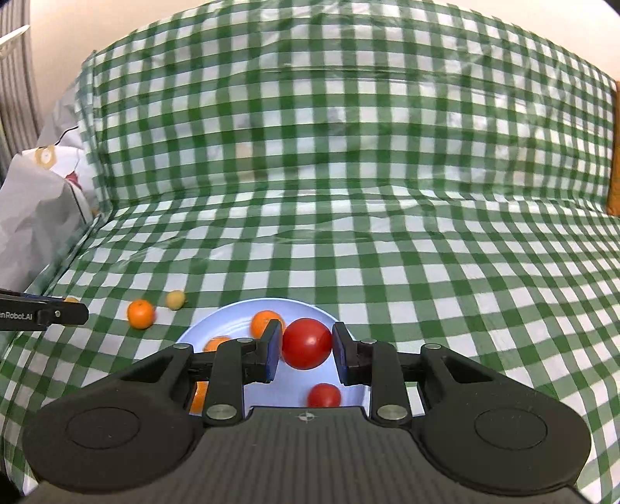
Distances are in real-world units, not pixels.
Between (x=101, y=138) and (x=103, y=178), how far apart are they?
0.10m

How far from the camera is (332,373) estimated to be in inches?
10.44

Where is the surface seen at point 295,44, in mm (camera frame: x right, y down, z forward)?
(-22, -398, 428)

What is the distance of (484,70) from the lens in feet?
1.38

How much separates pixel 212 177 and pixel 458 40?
59.1 cm

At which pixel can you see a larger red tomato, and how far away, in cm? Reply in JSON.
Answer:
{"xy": [307, 343], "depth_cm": 13.1}

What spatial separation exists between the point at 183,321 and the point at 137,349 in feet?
0.23

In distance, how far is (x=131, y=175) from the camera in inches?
21.02

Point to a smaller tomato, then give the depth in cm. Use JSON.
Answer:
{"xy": [324, 394], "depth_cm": 22.8}

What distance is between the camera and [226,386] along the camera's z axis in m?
0.07

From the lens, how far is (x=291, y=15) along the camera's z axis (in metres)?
0.40

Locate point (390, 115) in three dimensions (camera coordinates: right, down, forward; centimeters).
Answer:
(15.7, -27.3, 48.7)

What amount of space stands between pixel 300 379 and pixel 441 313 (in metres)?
0.18

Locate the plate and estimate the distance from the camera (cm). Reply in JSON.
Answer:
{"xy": [233, 314], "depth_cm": 31.3}

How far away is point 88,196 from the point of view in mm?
481

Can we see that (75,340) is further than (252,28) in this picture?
No

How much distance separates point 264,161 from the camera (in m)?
0.54

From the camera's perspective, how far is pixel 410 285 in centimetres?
35.5

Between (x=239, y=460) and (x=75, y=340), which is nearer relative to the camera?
(x=239, y=460)

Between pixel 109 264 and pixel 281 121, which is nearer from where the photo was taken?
pixel 109 264
